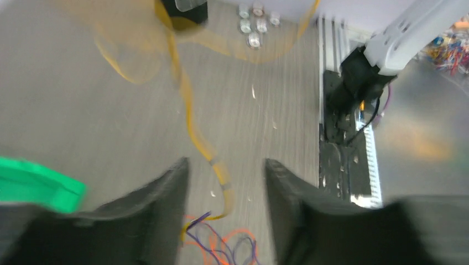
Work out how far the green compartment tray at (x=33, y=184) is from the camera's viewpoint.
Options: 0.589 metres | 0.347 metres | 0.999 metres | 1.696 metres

0.347 metres

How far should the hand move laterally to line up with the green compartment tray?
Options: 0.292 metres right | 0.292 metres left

0.292 metres left

